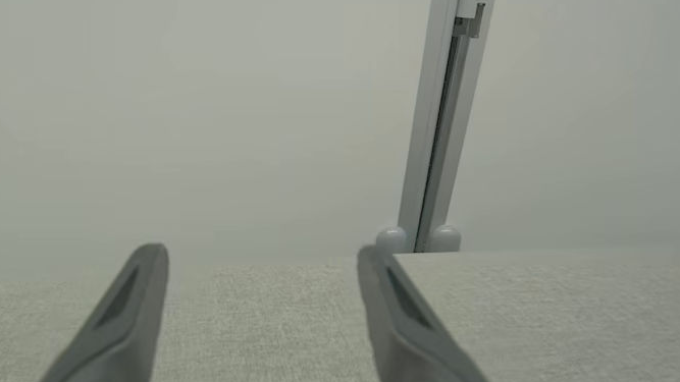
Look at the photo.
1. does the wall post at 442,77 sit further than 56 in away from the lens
No.
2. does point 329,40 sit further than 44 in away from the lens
No.
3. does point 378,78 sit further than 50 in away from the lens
No.
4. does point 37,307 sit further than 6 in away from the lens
Yes.
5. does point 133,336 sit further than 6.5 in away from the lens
No.
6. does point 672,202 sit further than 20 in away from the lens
Yes.
